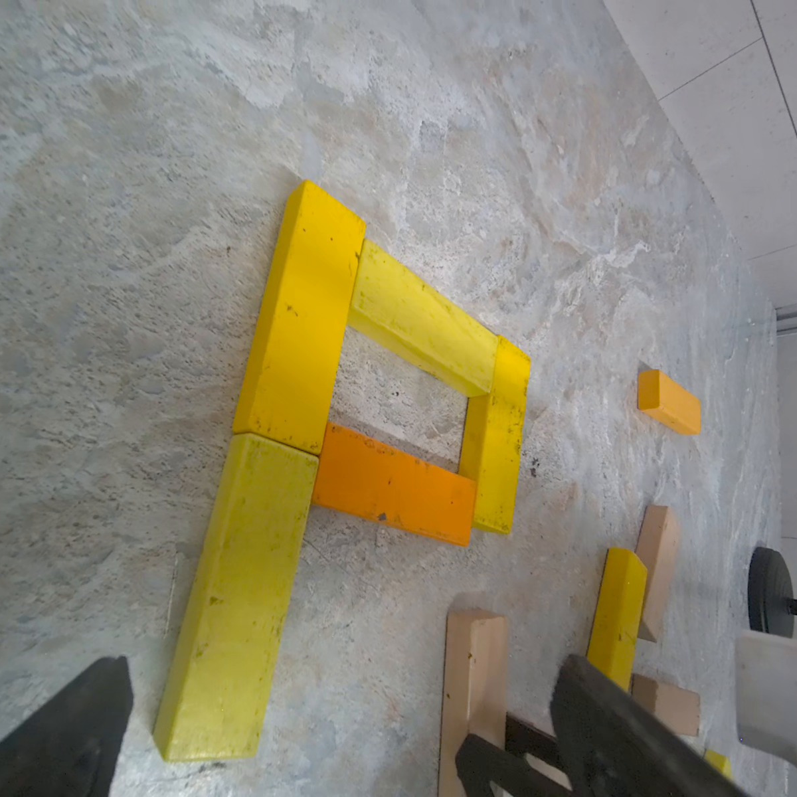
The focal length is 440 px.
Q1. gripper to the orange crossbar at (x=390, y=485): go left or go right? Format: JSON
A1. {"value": "right"}

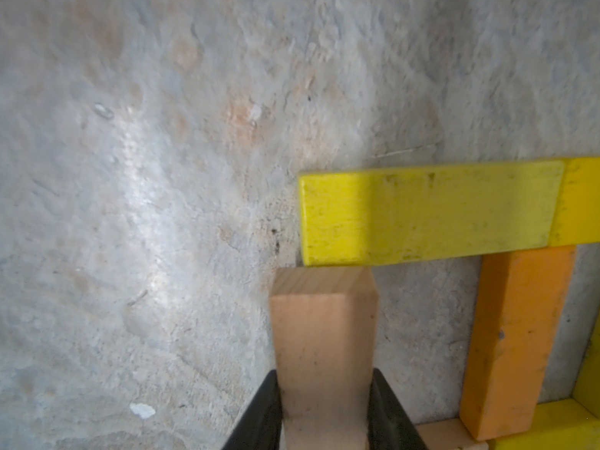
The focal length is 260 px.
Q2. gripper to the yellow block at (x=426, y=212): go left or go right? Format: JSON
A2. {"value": "right"}

